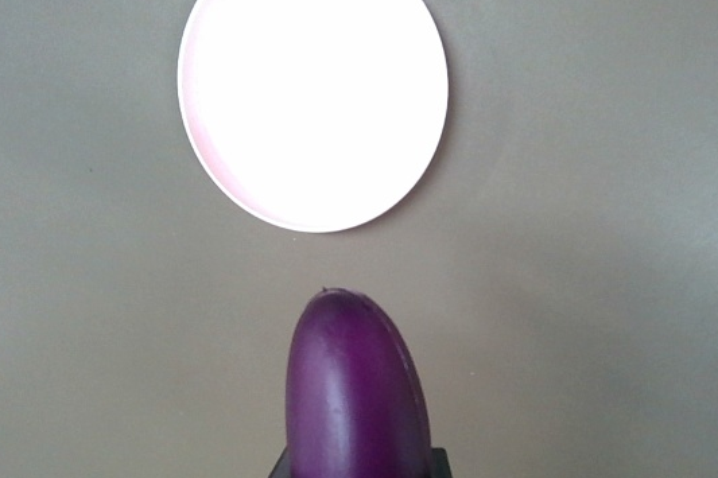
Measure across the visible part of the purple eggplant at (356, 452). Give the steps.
Real size: about 3.6 cm
Endpoints: (290, 452), (430, 452)
Size in the image = 430 - 290 = 140 px
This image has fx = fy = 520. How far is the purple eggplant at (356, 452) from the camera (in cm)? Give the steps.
Depth = focal length * real size / size in the image = 520 * 3.6 / 140 = 13.4 cm
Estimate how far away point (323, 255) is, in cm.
42.8
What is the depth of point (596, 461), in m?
0.449
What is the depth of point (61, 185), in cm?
44.4
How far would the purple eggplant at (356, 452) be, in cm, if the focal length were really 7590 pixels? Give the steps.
Depth = focal length * real size / size in the image = 7590 * 3.6 / 140 = 195.2 cm
